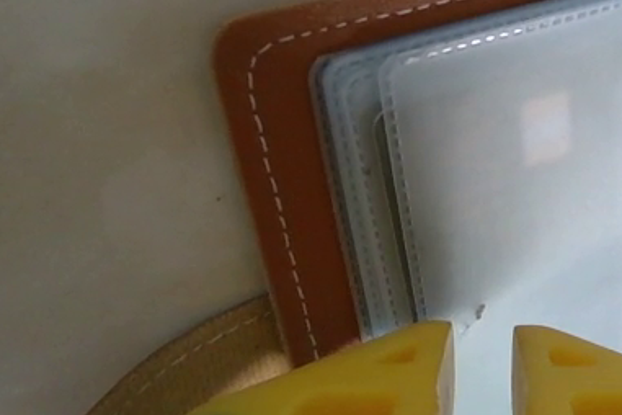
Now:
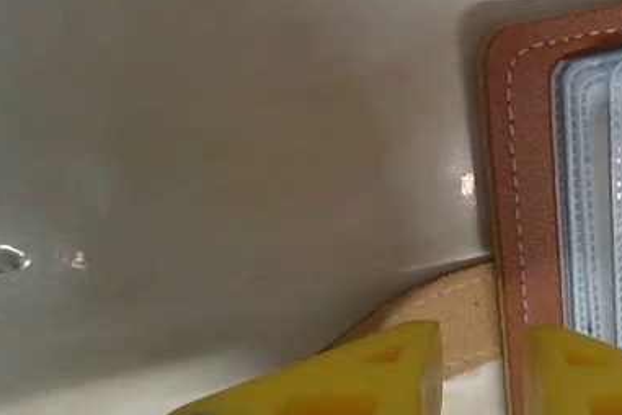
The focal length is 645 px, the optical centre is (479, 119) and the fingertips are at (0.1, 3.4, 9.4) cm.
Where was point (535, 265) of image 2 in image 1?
[318, 296]
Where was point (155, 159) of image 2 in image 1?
out of view
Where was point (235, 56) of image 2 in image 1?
out of view
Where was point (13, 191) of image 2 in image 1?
out of view
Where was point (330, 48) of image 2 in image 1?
out of view
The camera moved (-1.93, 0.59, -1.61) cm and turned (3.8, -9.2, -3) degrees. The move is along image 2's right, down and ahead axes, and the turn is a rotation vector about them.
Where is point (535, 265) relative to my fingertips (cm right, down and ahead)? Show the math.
In image 1: (318, 296)
Lens distortion: small
Without the rotation = (318, 296) rotated by (-3.8, 9.2, 3) degrees = (413, 331)
Disparity in x = 413 - 535 = -122 px
Pixels from centre = 413 - 479 = -66 px
Depth = (focal length × move right - pixels from centre × move ahead) / disparity = (645 × (-1.93) - (-66) × (-1.61)) / (-122) = (-1244.85 - 106.26) / (-122) = -1351.11 / (-122) = 11.1 cm
Right of the camera = (x - centre x) × depth / focal length = (535 - 479) × 11.1 / 645 = 1.0 cm
Down from the camera = (y - centre y) × depth / focal length = (265 - 119) × 11.1 / 645 = 2.5 cm
From the fingertips = (right, down, depth) - fingertips = (1.0, 2.5, 11.1) - (0.1, 3.4, 9.4) = (0.9, -0.9, 1.7) cm
If I closed now, would that point be between the fingertips? no
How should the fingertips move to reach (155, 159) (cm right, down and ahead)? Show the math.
In image 1: out of view, so can't triangulate
Depth by eye ≈ 8.8 cm
Right of the camera = (x - centre x) × depth / focal length = (155 - 479) × 8.8 / 645 = -4.4 cm
Down from the camera = (y - centre y) × depth / focal length = (159 - 119) × 8.8 / 645 = 0.5 cm
From the fingertips = (right, down, depth) - fingertips = (-4.4, 0.5, 8.8) - (0.1, 3.4, 9.4) = (-4.5, -2.9, -0.6) cm
If I closed now, would that point be between the fingertips? no
